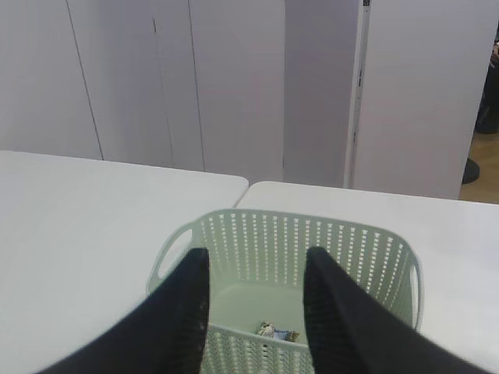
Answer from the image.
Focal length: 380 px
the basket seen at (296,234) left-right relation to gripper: right
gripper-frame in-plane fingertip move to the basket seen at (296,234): right by 4 centimetres, down by 13 centimetres
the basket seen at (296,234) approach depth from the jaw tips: 25 centimetres
